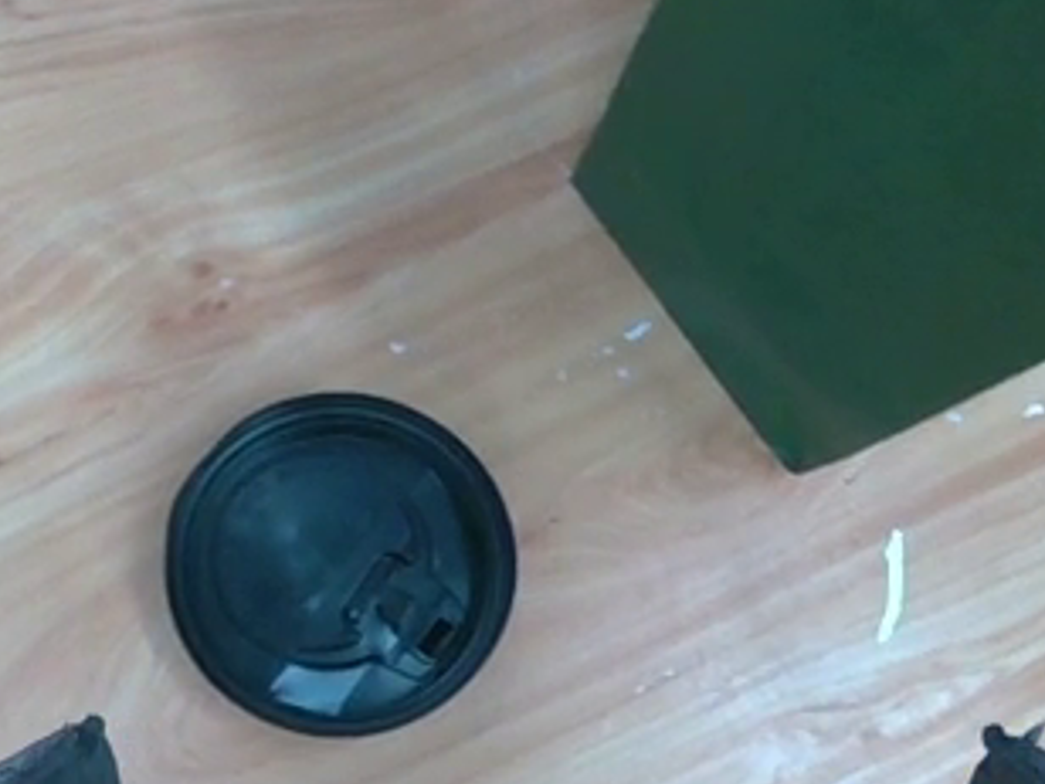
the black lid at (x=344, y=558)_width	92 mm
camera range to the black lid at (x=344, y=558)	397 mm
